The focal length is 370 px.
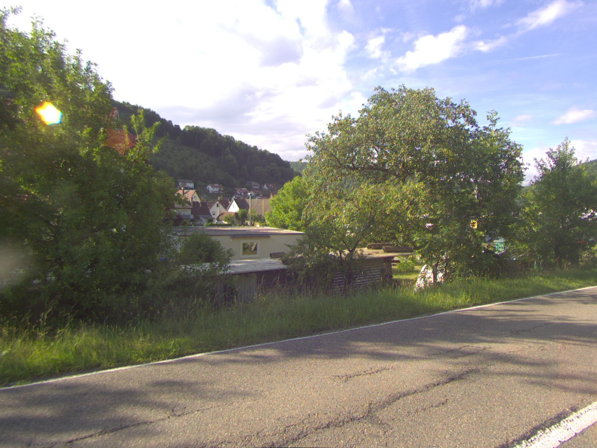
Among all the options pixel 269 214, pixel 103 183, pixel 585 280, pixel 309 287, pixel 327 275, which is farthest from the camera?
pixel 269 214

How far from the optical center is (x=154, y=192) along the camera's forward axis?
640cm

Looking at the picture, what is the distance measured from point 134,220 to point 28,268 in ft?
5.47

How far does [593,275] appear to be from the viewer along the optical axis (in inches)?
450

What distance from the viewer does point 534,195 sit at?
53.5ft

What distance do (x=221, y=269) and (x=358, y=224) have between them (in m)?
3.43

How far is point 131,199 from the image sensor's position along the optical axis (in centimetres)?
684

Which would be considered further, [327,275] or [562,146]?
[562,146]

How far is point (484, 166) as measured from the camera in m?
11.5

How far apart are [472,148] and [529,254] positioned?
6.22 meters

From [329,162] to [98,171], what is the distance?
8.40m

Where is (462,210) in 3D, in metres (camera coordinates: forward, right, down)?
(13.20, 5.84, -0.46)

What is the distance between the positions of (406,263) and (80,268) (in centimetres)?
1903

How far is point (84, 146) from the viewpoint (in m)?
5.29

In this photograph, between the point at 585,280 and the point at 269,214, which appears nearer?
the point at 585,280

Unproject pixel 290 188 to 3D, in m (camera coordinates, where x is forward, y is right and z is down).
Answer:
(43.13, -0.95, -4.02)

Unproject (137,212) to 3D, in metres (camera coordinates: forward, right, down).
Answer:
(6.31, -2.78, -0.18)

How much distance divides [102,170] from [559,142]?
17674mm

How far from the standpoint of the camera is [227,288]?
8.47 m

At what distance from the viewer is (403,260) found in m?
22.0

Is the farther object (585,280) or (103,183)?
(585,280)

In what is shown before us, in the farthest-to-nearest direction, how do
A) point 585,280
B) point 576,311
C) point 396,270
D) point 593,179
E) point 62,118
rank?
point 396,270 > point 593,179 > point 585,280 > point 576,311 > point 62,118

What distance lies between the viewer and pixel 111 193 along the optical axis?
7093 mm
